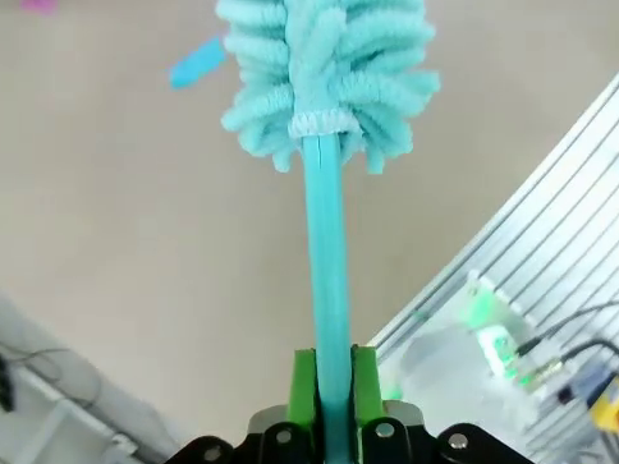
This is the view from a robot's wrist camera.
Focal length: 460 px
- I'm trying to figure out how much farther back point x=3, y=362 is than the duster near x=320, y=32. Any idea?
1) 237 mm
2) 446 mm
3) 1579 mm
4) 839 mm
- 3) 1579 mm
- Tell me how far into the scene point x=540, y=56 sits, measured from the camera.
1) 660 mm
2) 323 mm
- 2) 323 mm
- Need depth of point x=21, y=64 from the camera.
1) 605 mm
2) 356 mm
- 2) 356 mm
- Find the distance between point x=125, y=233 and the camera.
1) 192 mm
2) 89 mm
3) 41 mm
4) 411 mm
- 4) 411 mm
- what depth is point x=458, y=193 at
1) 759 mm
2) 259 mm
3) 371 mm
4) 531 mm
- 3) 371 mm
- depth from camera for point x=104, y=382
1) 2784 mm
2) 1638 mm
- 2) 1638 mm
